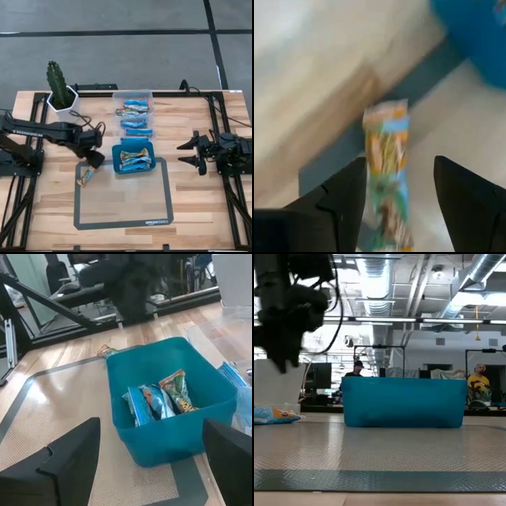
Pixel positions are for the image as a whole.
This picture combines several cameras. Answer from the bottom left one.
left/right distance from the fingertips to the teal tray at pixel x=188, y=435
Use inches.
1.9 inches to the right
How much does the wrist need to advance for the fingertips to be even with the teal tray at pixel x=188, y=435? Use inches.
4.2 inches
